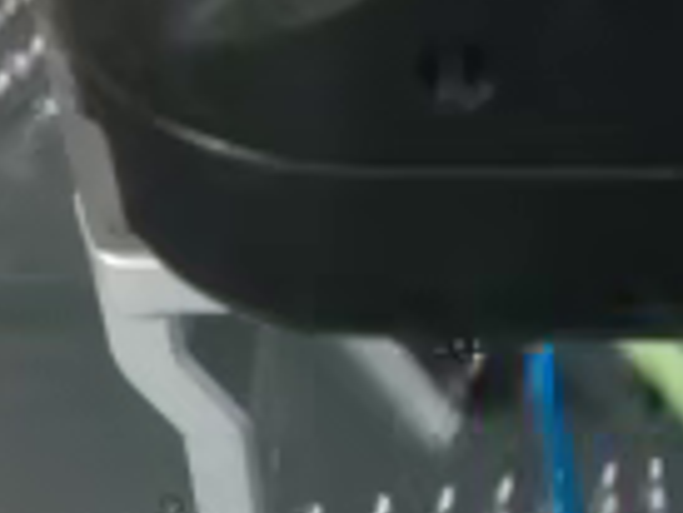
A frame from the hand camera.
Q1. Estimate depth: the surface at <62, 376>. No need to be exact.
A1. 32 centimeters

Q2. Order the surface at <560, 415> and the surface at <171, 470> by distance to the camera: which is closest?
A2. the surface at <171, 470>

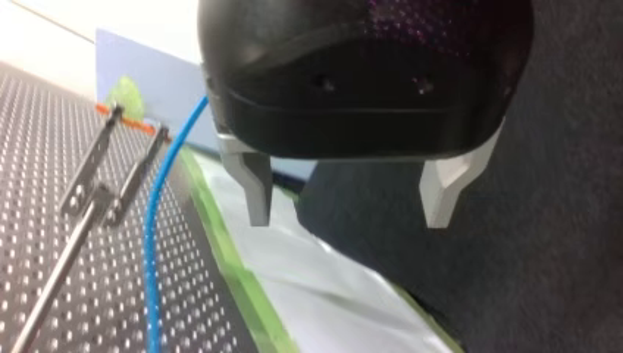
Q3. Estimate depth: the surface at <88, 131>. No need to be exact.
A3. 66 centimeters

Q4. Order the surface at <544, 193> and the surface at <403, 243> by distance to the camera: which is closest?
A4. the surface at <544, 193>

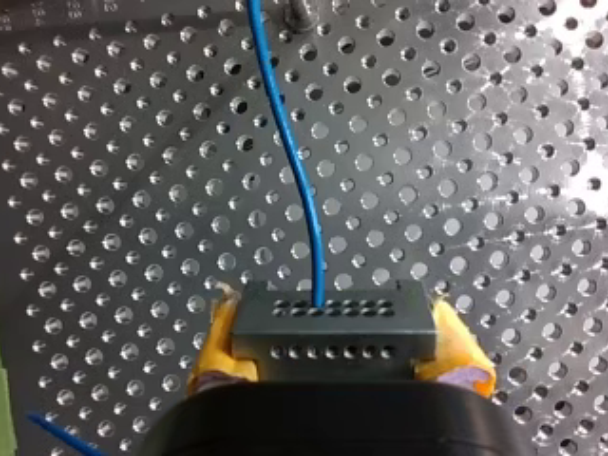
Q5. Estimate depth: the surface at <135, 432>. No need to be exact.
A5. 31 centimeters

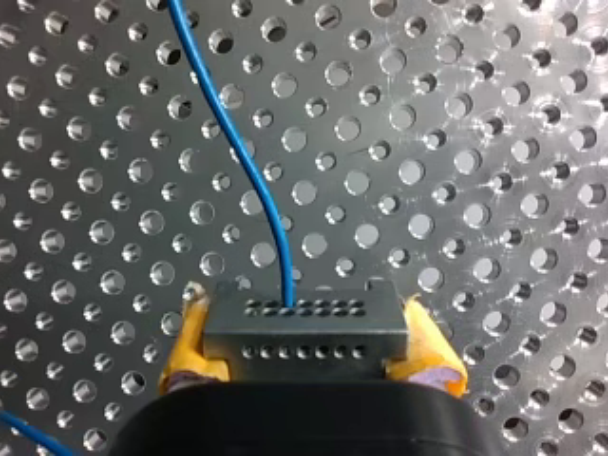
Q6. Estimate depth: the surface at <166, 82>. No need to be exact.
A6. 22 centimeters

